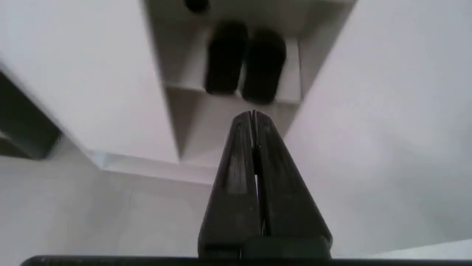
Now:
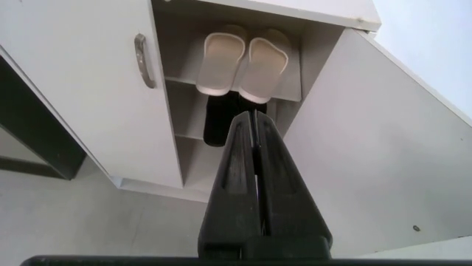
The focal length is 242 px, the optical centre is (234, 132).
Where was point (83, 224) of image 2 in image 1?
[55, 213]
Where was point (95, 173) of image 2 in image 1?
[71, 152]
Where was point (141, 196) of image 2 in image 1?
[128, 178]
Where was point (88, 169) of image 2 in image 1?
[62, 148]
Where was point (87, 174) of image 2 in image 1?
[61, 154]
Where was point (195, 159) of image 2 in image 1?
[192, 129]
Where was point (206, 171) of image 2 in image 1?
[207, 141]
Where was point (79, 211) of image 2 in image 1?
[51, 197]
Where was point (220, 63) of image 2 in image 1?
out of view
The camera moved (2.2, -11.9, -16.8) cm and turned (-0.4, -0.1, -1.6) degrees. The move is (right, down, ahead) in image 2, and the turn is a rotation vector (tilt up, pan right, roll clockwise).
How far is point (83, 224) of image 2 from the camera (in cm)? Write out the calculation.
In image 1: (55, 213)
Lens distortion: small
With the camera's turn undone = (55, 213) rotated by (0.4, 0.1, 1.6) degrees = (54, 206)
Parallax in x = 54 − 83 = -29 px
Pixels from centre = 54 − 234 = -180 px
Depth = (focal length × move right − pixels from centre × move ahead) ÷ parallax = (242 × 2.2 − (-180) × (-16.8)) ÷ (-29) = (532.4 − 3024) ÷ (-29) = -2491.6 ÷ (-29) = 85.9 cm
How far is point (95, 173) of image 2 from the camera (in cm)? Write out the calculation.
In image 1: (71, 152)
Lens distortion: small
With the camera's turn undone = (71, 152) rotated by (0.4, 0.1, 1.6) degrees = (71, 146)
Parallax in y = 146 − 173 = -27 px
Pixels from centre = 146 − 132 = 14 px
Depth = (focal length × move down − pixels from centre × move ahead) ÷ parallax = (242 × (-11.9) − 14 × (-16.8)) ÷ (-27) = (-2879.8 − (-235.2)) ÷ (-27) = -2644.6 ÷ (-27) = 97.9 cm
